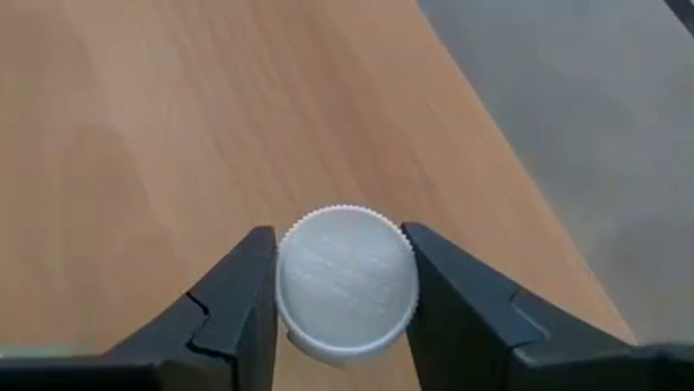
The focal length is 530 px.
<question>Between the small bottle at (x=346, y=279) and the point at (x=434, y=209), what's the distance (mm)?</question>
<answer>86 mm.</answer>
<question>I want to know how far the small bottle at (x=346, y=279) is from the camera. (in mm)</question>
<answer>94 mm.</answer>
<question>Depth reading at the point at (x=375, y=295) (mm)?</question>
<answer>94 mm.</answer>
